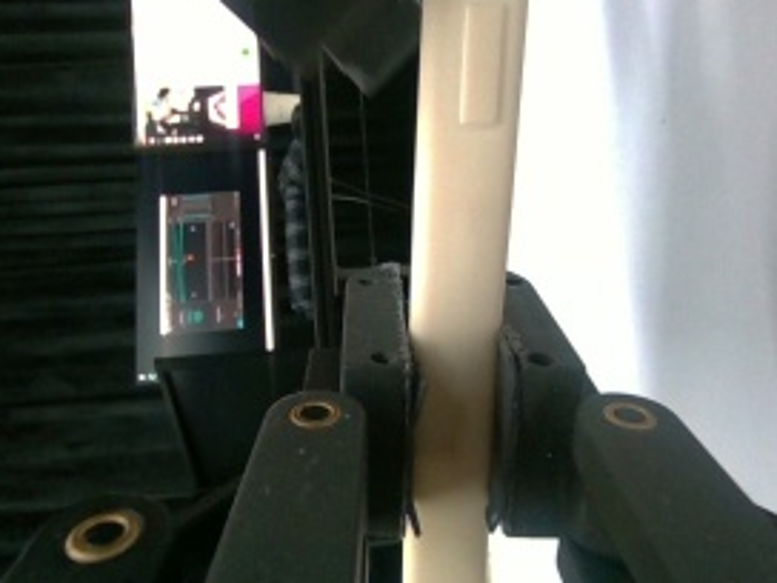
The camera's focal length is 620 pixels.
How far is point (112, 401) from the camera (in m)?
1.81
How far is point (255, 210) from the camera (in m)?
1.62
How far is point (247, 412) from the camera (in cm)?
142.8
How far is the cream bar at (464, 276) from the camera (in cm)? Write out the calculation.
Real span ≈ 1.3 cm
Endpoints: (413, 274), (505, 279)
Span in the image = sqrt((505 - 413)^2 + (279 - 274)^2) = 92 px
Distance from the camera = focal length * real span / span in the image = 620 * 1.3 / 92 = 8.8 cm
